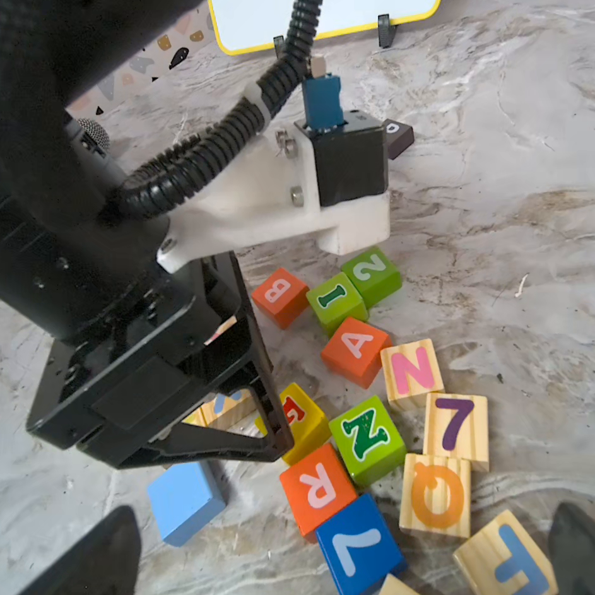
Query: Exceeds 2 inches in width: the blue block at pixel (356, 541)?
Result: No
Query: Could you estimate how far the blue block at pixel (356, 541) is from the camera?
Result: About 7.1 inches
